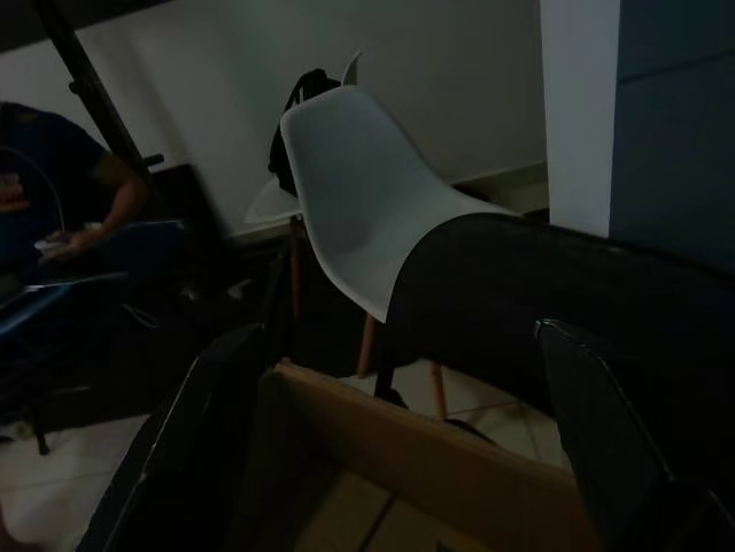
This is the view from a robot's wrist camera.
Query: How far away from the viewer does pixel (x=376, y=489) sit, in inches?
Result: It's about 20.9in away.
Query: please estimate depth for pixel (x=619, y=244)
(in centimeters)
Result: Its depth is about 39.6cm.
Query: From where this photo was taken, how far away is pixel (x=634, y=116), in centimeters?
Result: 35.9cm, roughly.
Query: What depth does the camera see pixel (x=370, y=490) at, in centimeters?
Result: Roughly 53.1cm.
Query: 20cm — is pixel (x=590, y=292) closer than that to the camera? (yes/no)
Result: No
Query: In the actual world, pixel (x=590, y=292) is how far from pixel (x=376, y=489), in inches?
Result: My estimate is 12.7in.
